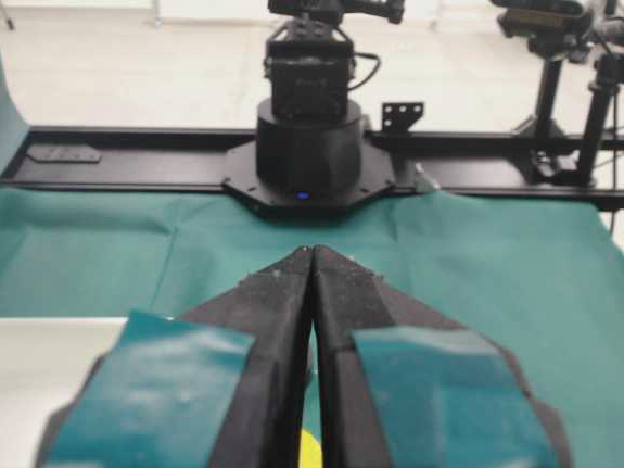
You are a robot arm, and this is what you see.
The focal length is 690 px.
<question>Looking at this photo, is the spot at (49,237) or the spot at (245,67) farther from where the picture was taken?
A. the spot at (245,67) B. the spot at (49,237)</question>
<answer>A</answer>
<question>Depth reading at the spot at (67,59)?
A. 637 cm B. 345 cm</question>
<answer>B</answer>
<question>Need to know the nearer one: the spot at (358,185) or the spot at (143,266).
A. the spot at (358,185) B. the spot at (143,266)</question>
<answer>B</answer>
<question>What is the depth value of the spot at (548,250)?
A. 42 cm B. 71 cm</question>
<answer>B</answer>
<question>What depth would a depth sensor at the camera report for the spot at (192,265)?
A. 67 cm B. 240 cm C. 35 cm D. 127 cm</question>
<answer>A</answer>
